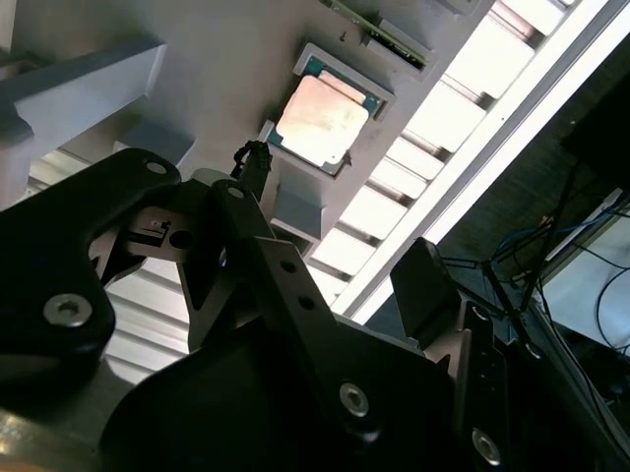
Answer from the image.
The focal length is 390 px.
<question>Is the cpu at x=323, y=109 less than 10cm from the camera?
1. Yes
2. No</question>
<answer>2</answer>
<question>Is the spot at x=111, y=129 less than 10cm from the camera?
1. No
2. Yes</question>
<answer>1</answer>
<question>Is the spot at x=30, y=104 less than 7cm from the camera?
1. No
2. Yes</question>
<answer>1</answer>
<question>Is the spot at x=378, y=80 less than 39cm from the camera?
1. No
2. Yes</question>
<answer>2</answer>
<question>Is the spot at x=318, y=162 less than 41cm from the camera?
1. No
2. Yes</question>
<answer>2</answer>
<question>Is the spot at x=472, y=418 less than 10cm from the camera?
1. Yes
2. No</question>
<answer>1</answer>
